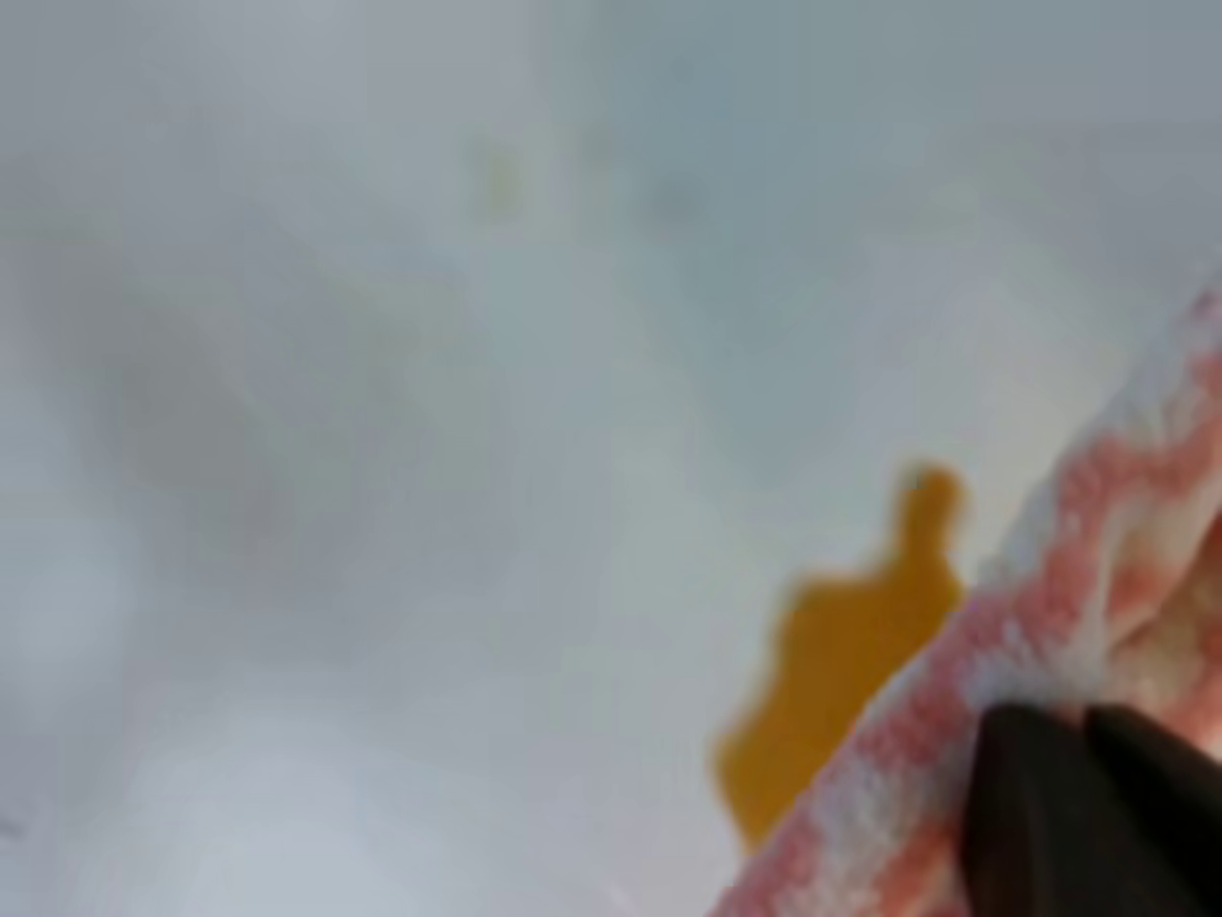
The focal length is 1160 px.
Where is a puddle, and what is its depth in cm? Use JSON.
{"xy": [841, 669], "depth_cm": 27.4}
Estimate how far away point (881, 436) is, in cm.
27.8
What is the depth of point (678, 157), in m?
0.303
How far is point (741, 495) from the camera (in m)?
0.289
